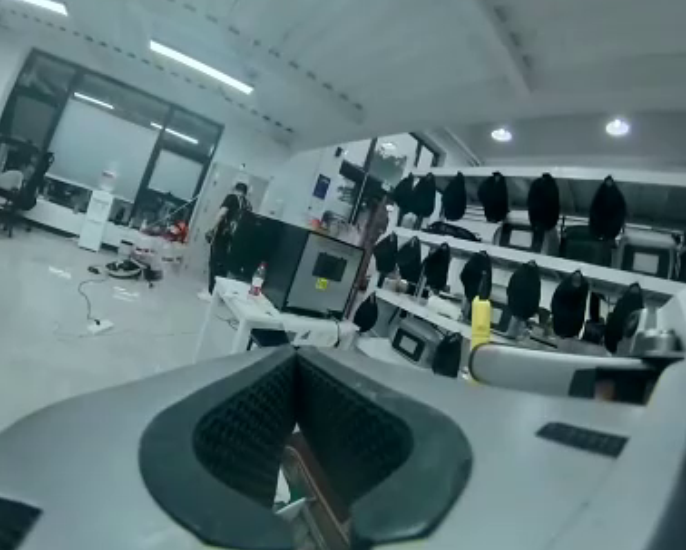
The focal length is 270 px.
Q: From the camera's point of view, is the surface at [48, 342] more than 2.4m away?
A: Nope.
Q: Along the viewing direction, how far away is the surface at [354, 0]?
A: Approximately 1.36m.
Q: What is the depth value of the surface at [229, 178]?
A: Approximately 3.61m.
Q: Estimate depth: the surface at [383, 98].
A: Approximately 2.62m.
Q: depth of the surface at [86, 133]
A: Approximately 2.49m.
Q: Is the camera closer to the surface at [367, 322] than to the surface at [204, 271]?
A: Yep.
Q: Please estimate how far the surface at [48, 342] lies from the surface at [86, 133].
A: Approximately 3.34m.
